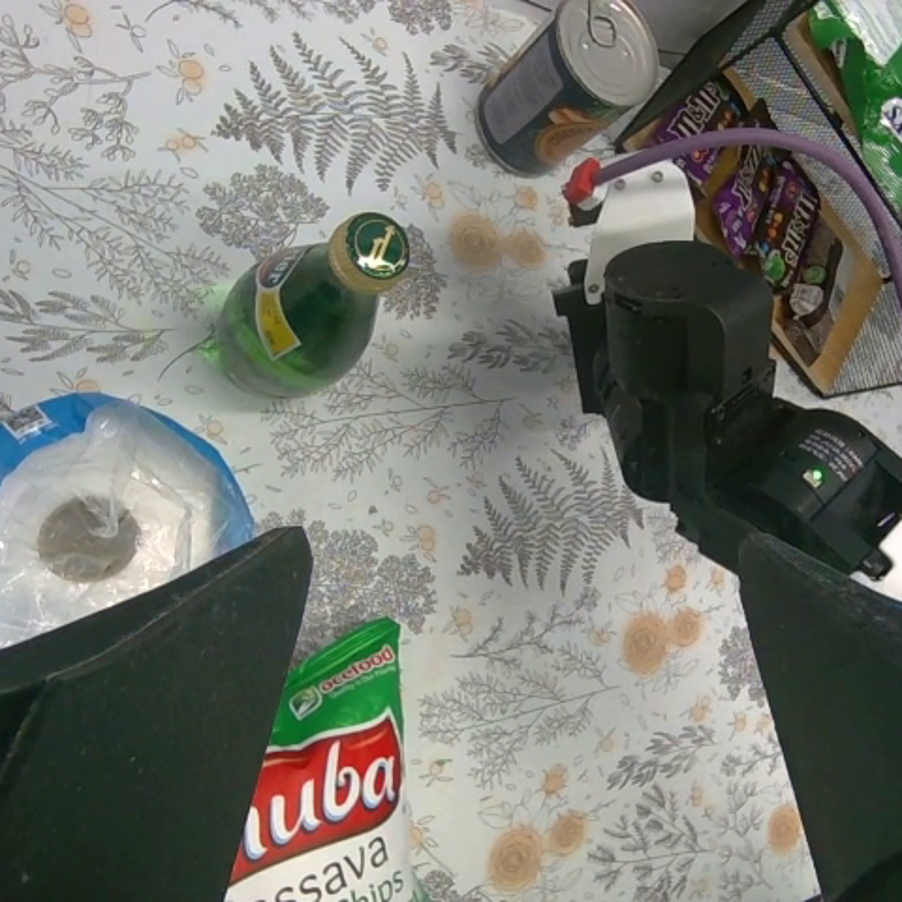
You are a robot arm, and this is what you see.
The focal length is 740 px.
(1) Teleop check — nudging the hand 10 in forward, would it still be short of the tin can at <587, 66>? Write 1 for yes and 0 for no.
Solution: 1
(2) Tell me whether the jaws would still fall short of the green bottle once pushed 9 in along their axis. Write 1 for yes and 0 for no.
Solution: 0
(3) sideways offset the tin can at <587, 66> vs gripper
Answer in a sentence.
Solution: The left/right gap between the gripper fingers and the tin can at <587, 66> measures 1.3 in to the right.
